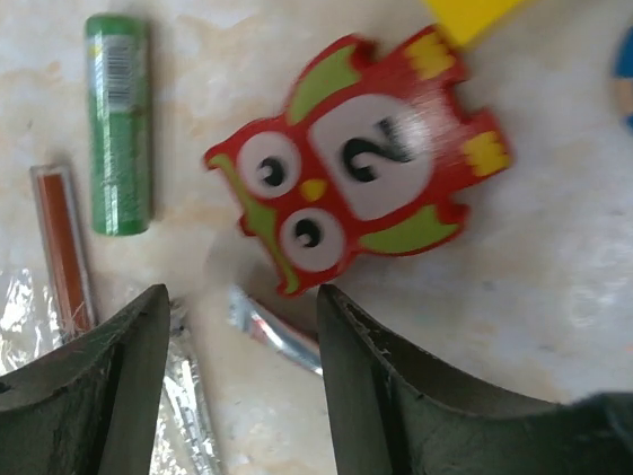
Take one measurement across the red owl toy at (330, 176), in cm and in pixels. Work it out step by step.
Actual size ≈ 6.5 cm
Opposite edges: (242, 227), (456, 104)
Size in the image = √((456 − 242)² + (227 − 104)²) = 247 px
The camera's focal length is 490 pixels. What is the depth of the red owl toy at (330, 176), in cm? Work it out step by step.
Depth = focal length × actual size ÷ size in the image = 490 × 6.5 ÷ 247 = 12.9 cm
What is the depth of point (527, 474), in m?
0.044
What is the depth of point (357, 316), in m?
0.115
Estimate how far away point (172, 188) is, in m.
0.167
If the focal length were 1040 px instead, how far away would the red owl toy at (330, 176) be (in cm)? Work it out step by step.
Depth = focal length × actual size ÷ size in the image = 1040 × 6.5 ÷ 247 = 27.4 cm
